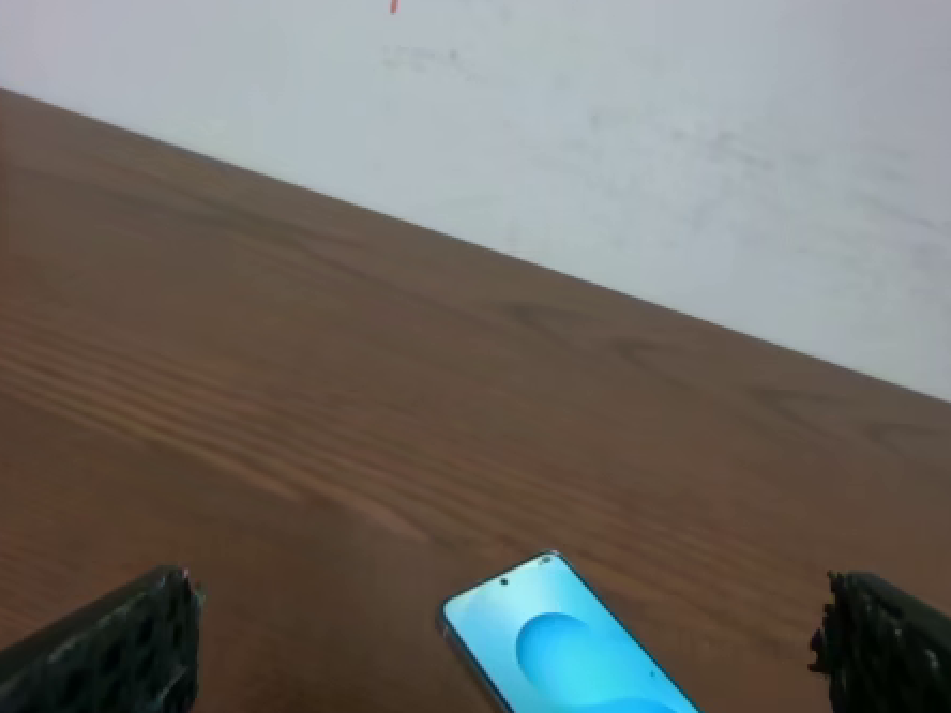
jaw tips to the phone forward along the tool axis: 4.4 inches
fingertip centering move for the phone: Right 1.2 inches; down 6.2 inches
